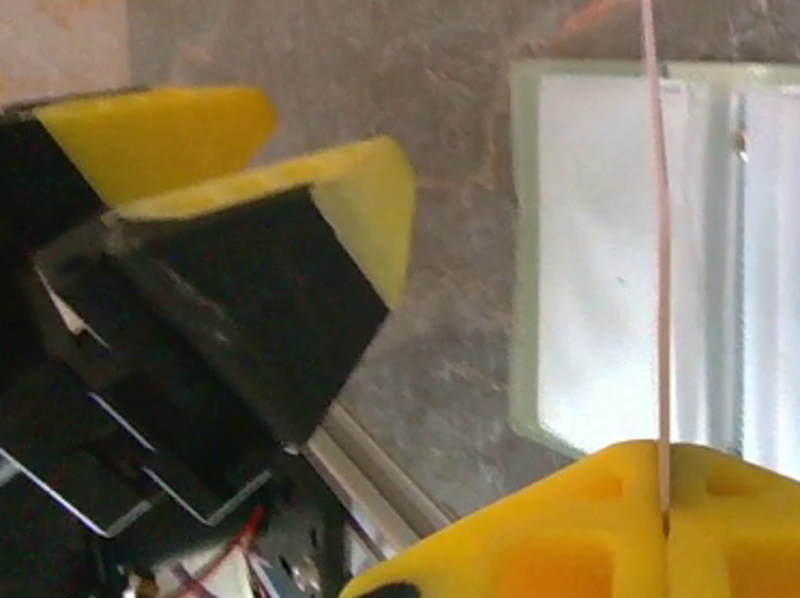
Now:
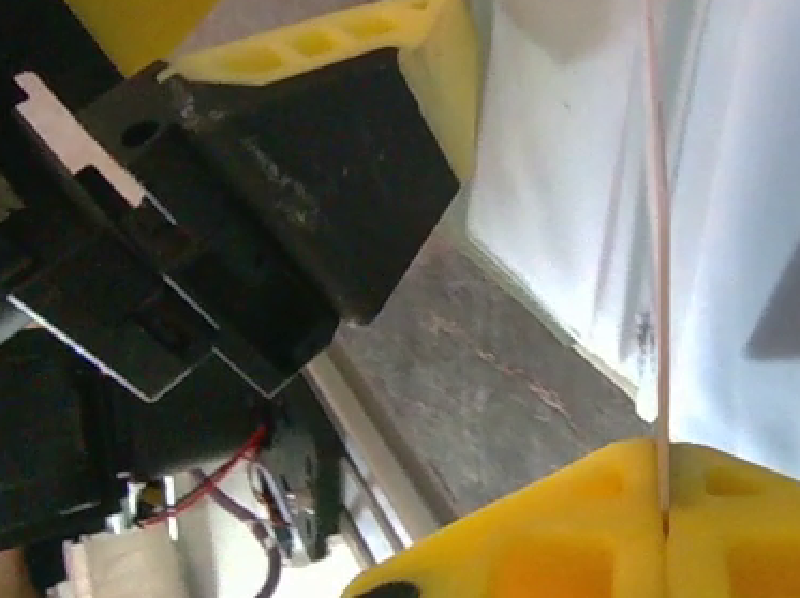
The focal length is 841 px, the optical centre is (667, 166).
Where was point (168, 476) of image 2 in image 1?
[160, 571]
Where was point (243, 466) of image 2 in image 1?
[234, 557]
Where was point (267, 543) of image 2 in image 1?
out of view
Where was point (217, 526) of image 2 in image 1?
out of view
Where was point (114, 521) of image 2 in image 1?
out of view
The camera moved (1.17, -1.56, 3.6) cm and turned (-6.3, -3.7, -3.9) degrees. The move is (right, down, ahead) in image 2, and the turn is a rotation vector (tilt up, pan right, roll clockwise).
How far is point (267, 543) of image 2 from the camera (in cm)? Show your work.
In image 1: out of view, so can't triangulate
Depth by eye ≈ 43.9 cm
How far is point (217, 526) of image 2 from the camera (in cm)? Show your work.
In image 1: out of view, so can't triangulate
Depth by eye ≈ 59.7 cm
